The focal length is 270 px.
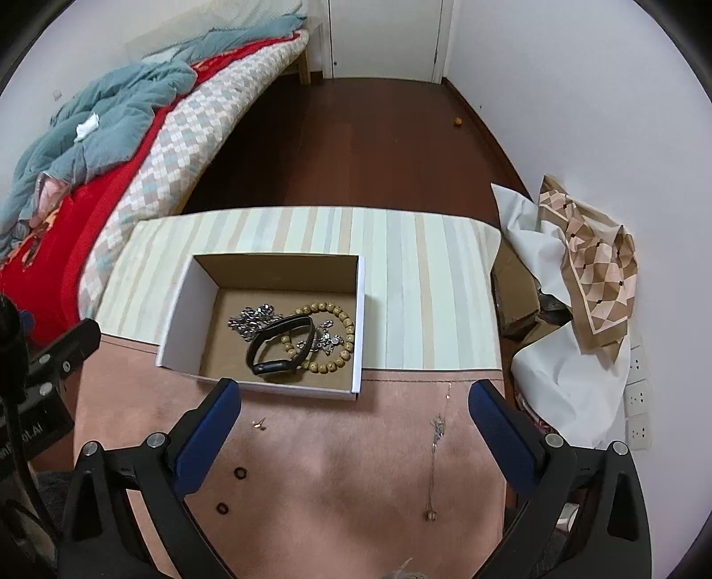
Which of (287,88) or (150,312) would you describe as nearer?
(150,312)

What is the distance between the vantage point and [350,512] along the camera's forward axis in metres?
0.206

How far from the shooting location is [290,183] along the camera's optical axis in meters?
1.024

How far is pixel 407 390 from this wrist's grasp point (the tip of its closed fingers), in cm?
14.9

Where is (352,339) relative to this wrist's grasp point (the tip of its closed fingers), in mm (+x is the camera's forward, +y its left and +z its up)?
(144, 3, 0)

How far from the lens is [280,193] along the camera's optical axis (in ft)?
3.277

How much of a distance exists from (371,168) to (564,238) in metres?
0.800

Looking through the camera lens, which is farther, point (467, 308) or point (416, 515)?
point (467, 308)

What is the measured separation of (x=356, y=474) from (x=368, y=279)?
0.209 meters

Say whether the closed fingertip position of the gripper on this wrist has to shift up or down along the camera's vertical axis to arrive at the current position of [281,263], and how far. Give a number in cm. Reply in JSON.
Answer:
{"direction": "up", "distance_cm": 7.4}

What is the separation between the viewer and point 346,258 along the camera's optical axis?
0.245 metres

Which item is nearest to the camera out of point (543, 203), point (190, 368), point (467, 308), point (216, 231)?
point (190, 368)

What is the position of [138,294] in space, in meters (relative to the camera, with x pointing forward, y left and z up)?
(0.306, 0.311, 0.012)

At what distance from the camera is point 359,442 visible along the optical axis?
238 mm

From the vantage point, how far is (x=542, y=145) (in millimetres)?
743

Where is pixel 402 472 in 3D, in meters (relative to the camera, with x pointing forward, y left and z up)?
(0.223, -0.047, -0.162)

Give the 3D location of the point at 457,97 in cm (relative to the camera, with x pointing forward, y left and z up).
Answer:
(142.9, -72.5, 144.5)

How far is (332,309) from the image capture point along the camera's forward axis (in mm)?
290

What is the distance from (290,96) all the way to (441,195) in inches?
52.76

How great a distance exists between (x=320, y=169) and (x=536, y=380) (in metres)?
1.092

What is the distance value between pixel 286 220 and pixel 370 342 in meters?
0.201

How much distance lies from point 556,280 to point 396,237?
1.800 ft

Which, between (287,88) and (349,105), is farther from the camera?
(287,88)

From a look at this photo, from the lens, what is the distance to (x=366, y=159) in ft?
3.581

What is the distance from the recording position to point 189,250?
0.336 metres

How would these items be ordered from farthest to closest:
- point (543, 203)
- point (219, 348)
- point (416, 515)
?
point (543, 203)
point (219, 348)
point (416, 515)

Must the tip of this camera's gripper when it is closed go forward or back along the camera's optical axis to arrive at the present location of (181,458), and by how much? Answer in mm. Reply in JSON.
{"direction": "back", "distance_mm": 72}
